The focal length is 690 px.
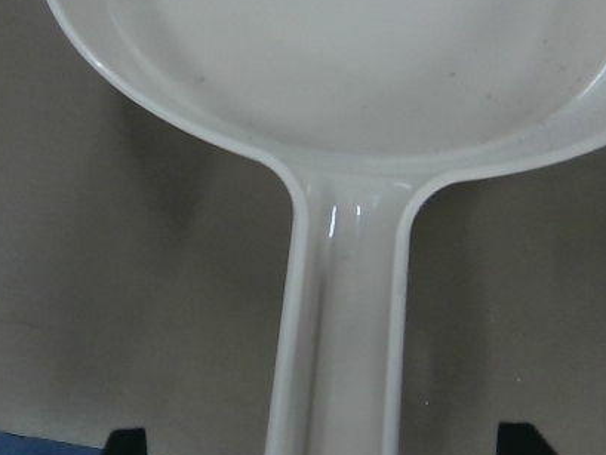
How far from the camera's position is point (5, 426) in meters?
0.226

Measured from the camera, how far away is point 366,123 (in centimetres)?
23.1

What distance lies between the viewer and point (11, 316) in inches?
8.97

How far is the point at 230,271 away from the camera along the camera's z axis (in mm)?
229

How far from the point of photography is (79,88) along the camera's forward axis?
23.2cm

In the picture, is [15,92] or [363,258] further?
[15,92]

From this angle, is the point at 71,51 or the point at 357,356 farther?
the point at 71,51

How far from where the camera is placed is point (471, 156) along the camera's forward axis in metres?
0.230

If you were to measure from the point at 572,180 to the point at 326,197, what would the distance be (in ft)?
0.345

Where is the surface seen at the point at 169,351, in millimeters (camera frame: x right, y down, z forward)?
(-44, 41, 228)

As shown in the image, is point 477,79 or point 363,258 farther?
point 477,79

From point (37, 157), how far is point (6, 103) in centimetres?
2.2

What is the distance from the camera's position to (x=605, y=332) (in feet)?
0.754

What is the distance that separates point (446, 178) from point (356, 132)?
4.6cm

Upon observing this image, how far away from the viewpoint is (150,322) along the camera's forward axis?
8.99 inches

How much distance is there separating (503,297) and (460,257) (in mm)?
19

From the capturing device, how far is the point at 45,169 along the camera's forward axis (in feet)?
0.756

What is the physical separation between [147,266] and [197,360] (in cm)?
3.6

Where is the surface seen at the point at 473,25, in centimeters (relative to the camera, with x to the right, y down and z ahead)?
(5.7, -6.8, 23.3)

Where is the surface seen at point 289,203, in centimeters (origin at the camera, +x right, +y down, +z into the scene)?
(-0.4, -0.8, 23.0)

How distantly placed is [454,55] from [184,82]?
91mm
